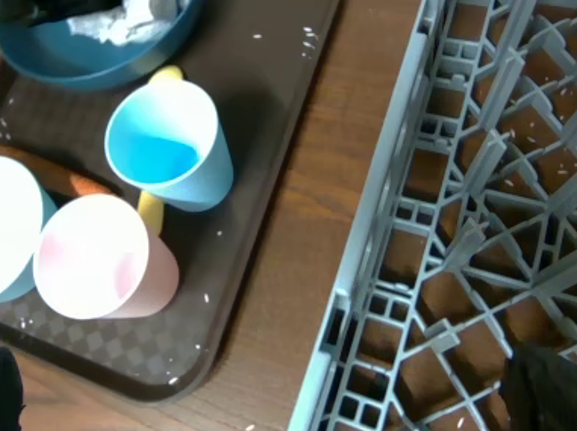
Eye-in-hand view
The in-plane displacement between the gripper axis and the bowl near column 61, row 58 amounts to 7 in left and 0 in up.
Compared with the jaws, the pink cup near column 108, row 272 is off to the left.
The separation between the fingertips and the light blue cup near column 168, row 156 measures 11 in.
For the fingertips to be even with the pink cup near column 108, row 272, the arm must advance 9 in.
